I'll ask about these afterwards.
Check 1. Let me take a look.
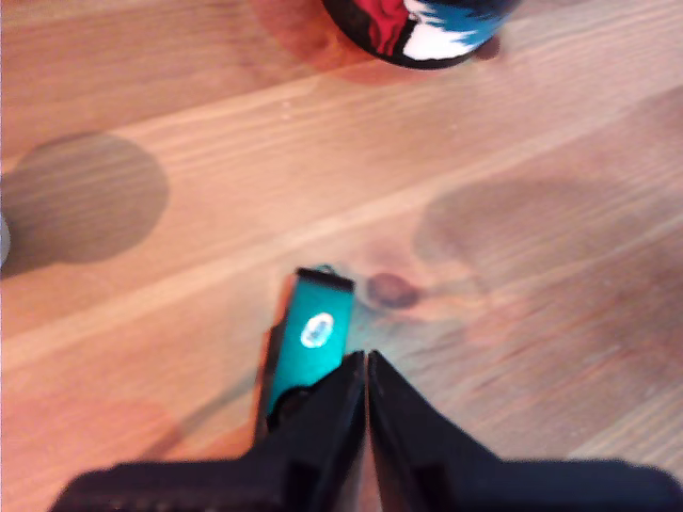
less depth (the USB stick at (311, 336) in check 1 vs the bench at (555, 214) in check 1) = The USB stick
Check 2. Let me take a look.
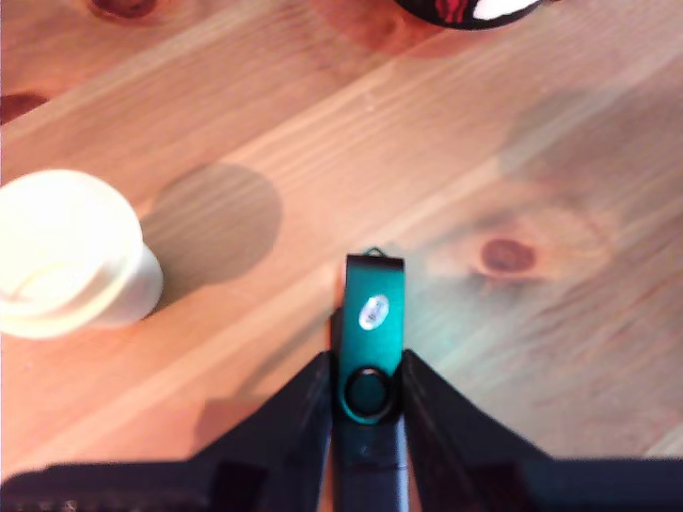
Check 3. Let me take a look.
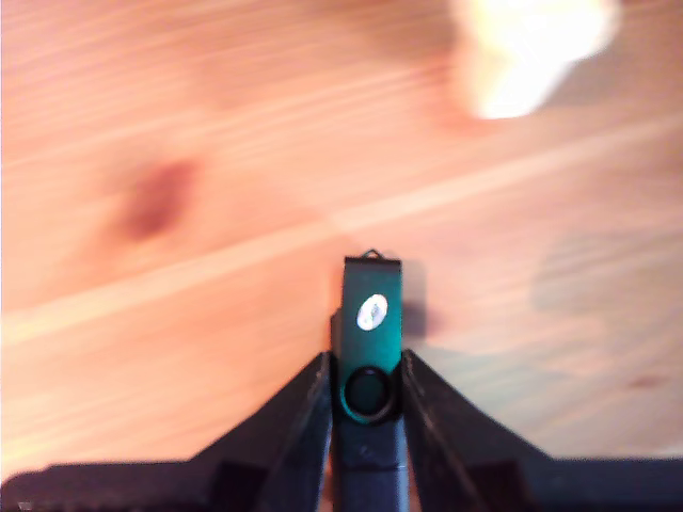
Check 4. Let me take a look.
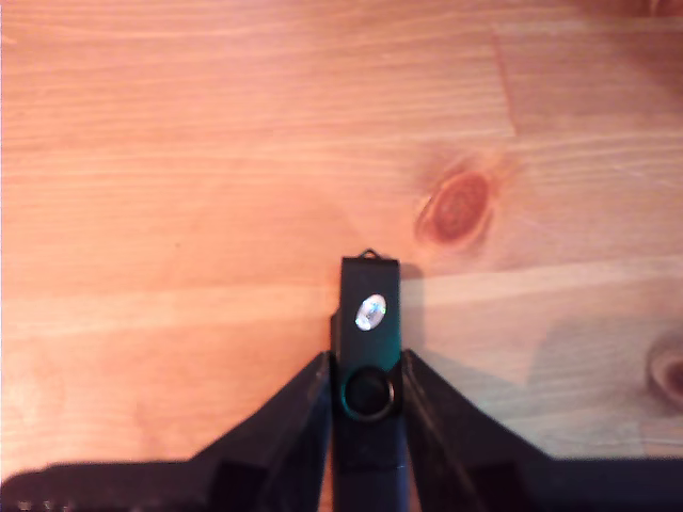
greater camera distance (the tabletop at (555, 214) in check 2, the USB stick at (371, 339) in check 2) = The tabletop
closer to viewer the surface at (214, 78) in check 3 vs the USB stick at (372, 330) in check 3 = The USB stick at (372, 330) in check 3
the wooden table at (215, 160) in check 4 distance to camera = 17.0 cm
